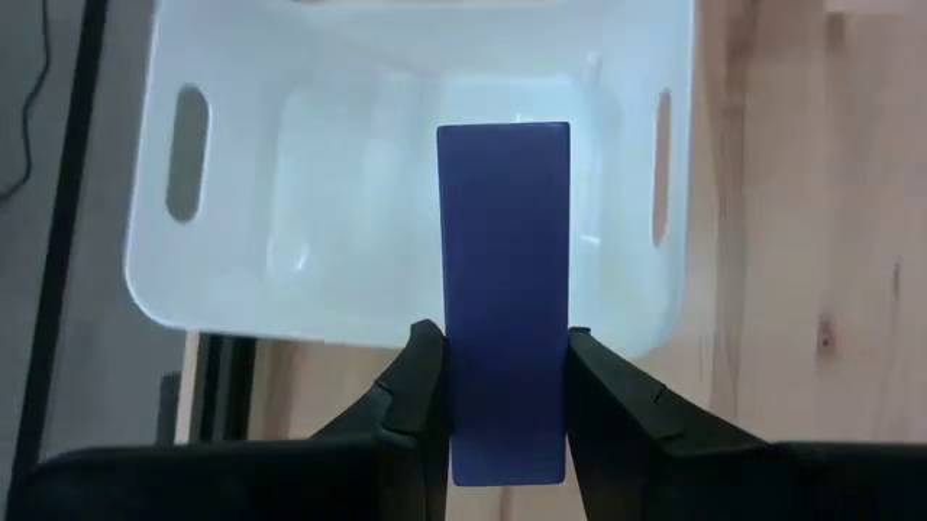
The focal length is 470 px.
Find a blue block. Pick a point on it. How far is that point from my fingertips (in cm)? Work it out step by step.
Where the fingertips would meet: at (511, 346), depth ≈ 11.0 cm
Blue block: at (503, 161), depth ≈ 8.4 cm
Forward = object depth - fingertip depth = 8.4 - 11.0 = -2.6 cm
Right of the fingertips ≈ -0.4 cm
Down from the fingertips ≈ -3.8 cm
Straight-line distance = sqrt(forward^2 + right^2 + down^2) = sqrt((-2.6)^2 + (-0.4)^2 + (-3.8)^2) = 4.6 cm
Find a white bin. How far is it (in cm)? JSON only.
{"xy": [300, 259], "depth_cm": 24.2}
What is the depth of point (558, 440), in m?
0.094
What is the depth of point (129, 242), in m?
0.171
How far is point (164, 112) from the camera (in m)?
0.182
